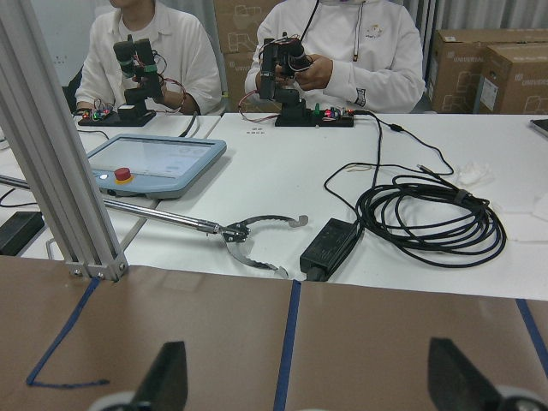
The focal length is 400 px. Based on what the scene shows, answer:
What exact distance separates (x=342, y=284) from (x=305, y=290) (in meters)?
0.043

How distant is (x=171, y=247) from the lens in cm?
64.9

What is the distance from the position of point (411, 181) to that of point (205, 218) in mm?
395

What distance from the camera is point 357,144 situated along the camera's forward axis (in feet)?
2.980

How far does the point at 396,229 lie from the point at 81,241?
1.489 feet

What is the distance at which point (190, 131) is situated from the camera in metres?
1.027

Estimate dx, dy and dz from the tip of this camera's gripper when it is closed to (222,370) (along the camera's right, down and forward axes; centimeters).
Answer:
(-6.3, 9.9, 21.8)

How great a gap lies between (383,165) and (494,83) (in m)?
1.969

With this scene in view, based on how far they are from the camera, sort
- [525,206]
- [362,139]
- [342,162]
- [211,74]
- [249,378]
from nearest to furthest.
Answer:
[249,378] → [525,206] → [342,162] → [362,139] → [211,74]

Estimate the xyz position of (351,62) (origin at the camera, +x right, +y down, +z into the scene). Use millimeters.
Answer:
(235, -444, 1238)

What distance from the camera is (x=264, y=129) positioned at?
100.8cm

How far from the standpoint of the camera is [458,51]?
253.9 centimetres

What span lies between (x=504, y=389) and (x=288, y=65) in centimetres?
86.8

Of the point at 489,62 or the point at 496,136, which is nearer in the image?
the point at 496,136

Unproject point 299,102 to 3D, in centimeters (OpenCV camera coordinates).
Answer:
(5.9, -26.0, 100.2)

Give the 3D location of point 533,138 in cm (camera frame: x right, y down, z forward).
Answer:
(56.7, -14.8, 87.5)

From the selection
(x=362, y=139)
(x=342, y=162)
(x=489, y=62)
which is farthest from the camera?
(x=489, y=62)

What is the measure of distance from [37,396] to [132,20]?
4.223 ft

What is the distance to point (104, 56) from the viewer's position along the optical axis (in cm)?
143.5

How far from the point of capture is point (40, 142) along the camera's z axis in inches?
14.89

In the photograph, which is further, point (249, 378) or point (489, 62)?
point (489, 62)

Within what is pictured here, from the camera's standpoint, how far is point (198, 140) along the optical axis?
89.6 centimetres

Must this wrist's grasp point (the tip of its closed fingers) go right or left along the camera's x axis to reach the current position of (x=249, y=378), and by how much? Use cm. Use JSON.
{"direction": "left", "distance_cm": 3.6}

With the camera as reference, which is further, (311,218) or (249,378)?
(311,218)

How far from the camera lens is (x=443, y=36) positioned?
265.9 cm

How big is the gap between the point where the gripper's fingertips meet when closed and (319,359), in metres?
0.239

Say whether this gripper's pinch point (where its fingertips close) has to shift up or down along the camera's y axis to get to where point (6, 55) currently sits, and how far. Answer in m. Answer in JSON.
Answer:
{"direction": "up", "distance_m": 0.184}
